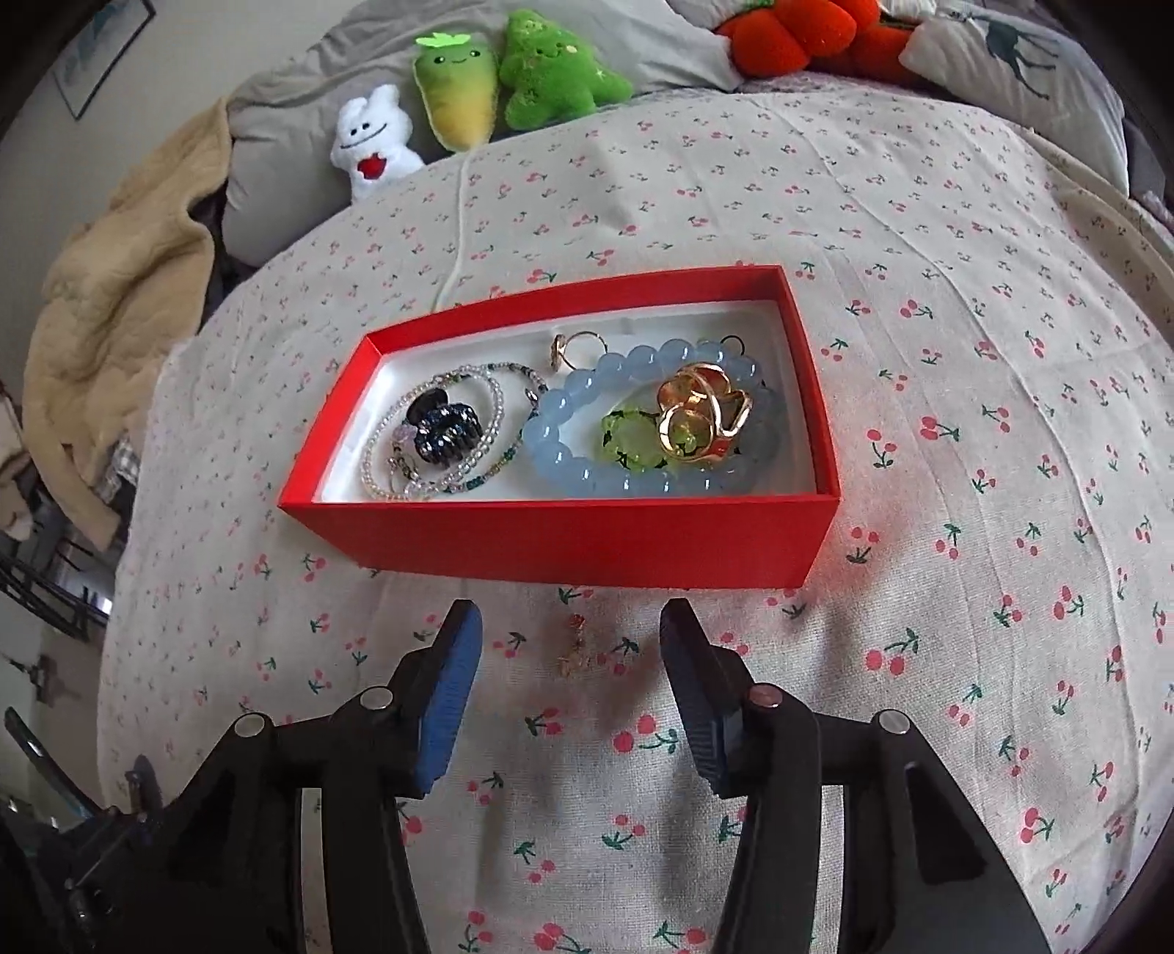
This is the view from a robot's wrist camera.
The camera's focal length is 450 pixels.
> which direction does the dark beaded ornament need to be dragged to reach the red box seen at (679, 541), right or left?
right
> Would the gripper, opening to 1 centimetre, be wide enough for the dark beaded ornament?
No.
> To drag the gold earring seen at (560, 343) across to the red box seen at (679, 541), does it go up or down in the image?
down
